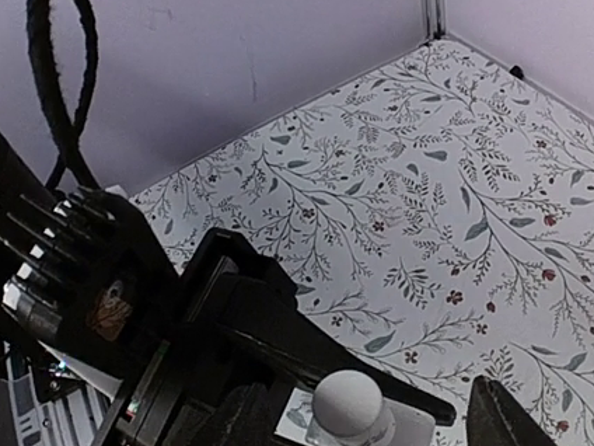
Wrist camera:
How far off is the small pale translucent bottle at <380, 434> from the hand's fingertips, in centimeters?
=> about 1.7 centimeters
